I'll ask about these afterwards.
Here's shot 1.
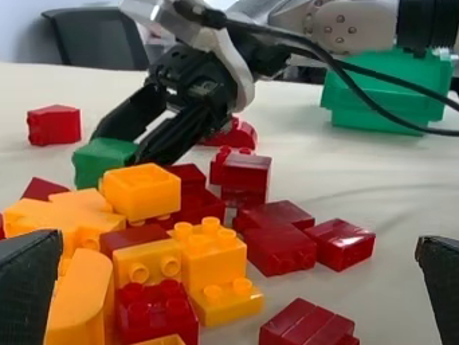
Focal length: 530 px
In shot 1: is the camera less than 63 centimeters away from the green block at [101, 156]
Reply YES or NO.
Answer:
YES
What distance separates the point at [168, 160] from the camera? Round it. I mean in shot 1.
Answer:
37 centimeters
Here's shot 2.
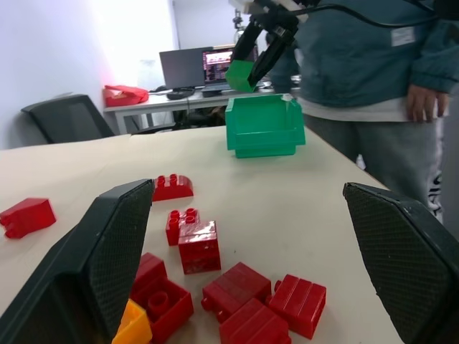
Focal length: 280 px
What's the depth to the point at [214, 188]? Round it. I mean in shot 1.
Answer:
39 centimeters
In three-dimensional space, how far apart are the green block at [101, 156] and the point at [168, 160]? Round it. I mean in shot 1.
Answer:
5 centimeters
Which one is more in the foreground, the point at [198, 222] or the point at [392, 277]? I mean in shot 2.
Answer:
the point at [392, 277]
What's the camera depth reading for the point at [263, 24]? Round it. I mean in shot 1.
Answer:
37 centimeters
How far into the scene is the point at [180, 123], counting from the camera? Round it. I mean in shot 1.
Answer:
37 centimeters
